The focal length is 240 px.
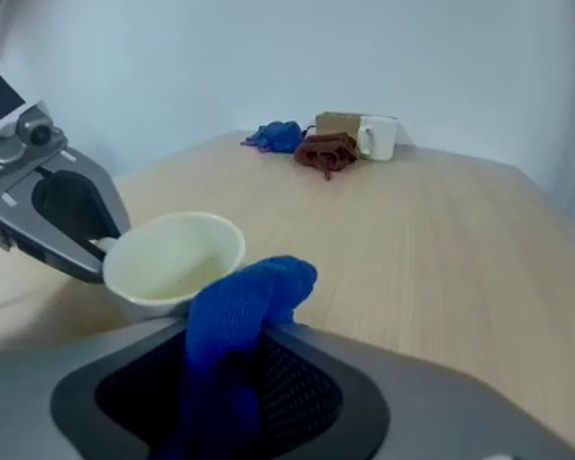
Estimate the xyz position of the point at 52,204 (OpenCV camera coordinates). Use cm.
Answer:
(-18.8, -1.6, 13.2)

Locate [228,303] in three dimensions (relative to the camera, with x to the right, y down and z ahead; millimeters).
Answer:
(-24, 32, 99)

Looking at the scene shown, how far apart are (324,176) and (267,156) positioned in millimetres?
191

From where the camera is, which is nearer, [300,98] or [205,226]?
[205,226]

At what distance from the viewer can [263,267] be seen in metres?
0.117

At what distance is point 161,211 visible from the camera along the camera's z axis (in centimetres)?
34.6

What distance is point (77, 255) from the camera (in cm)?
12.1

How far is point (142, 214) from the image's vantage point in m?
0.335

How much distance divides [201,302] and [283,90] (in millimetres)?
865

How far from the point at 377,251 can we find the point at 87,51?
6.356 feet

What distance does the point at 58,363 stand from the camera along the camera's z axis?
44mm

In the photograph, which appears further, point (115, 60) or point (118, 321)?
point (115, 60)

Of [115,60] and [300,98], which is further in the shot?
[115,60]

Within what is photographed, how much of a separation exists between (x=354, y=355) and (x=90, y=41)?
192.1 cm

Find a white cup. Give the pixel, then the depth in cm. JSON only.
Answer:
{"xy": [376, 137], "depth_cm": 55.2}

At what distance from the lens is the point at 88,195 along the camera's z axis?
0.494ft

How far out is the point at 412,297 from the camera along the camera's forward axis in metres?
0.238

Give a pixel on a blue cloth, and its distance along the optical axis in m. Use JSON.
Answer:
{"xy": [230, 347], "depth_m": 0.091}

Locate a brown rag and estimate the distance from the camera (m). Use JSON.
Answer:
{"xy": [327, 154], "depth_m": 0.505}

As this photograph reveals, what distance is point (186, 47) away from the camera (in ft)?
2.564
